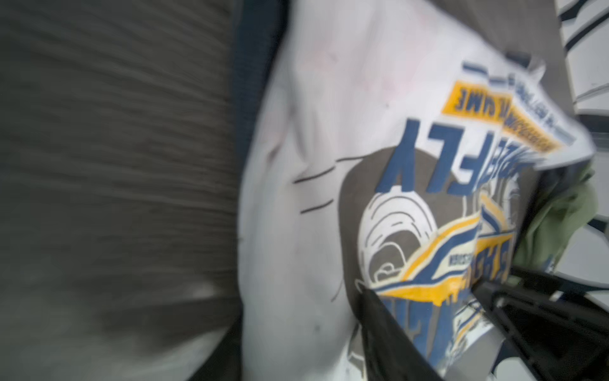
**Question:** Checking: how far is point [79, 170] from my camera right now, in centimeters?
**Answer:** I'd say 5.3 centimeters.

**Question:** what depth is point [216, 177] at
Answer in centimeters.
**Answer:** Maybe 7.2 centimeters.

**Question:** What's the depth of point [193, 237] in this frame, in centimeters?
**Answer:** 7.3 centimeters or so.

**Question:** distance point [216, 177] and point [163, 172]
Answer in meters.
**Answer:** Somewhere around 0.015 meters.

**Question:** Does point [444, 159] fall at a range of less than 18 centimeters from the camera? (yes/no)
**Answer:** yes

